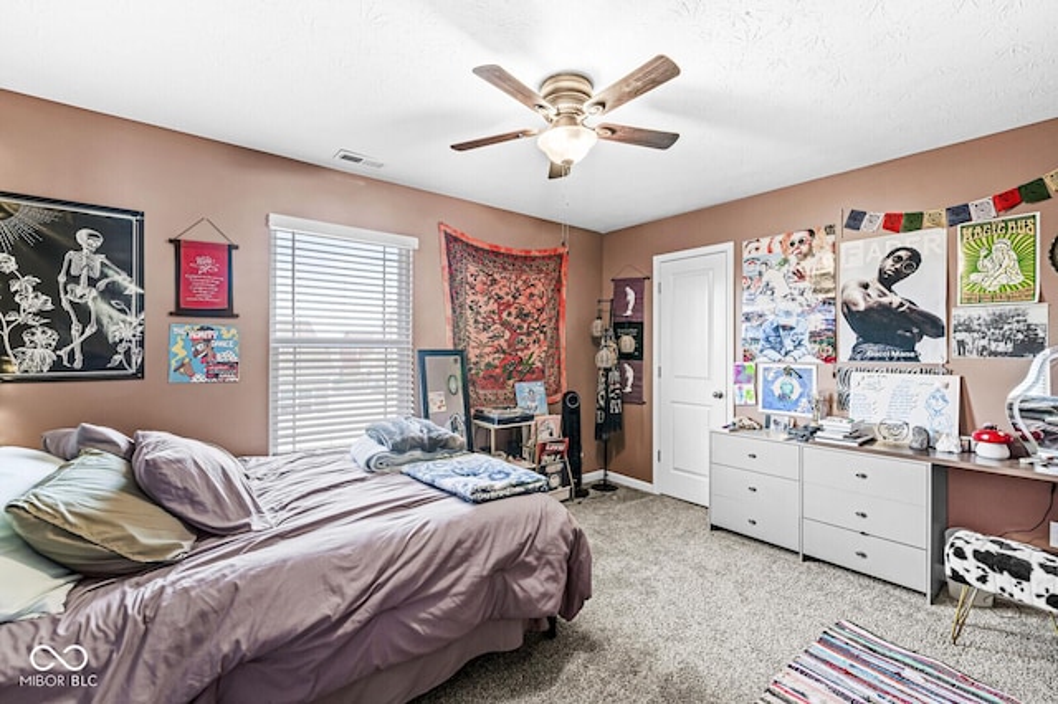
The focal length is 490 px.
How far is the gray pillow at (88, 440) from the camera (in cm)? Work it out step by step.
Edges: (41, 442), (133, 441)
Actual size ≈ 38.8 cm
Size in the image = √((133 − 41)² + (442 − 441)²) = 92 px
Depth = focal length × actual size / size in the image = 490 × 38.8 / 92 = 206.7 cm
